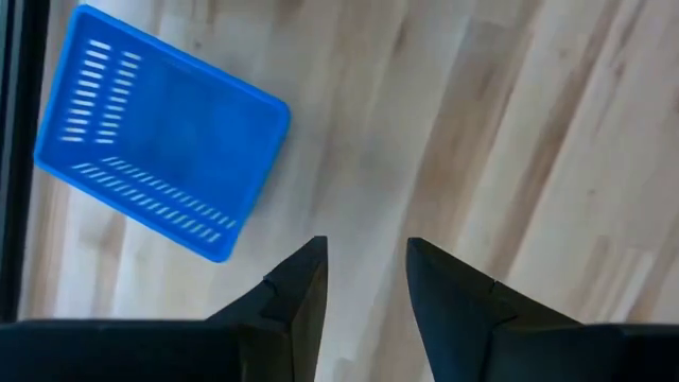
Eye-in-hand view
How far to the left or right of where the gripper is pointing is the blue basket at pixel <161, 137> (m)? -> left 0.157 m
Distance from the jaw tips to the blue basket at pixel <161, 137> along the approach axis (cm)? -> 18.0 cm
